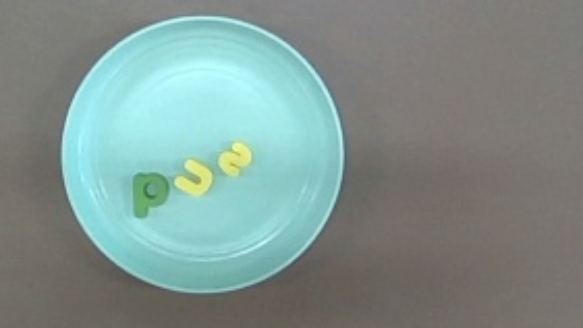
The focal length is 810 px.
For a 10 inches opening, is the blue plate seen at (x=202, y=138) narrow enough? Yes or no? Yes.
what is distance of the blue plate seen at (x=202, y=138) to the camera Approximately 23.2 inches.
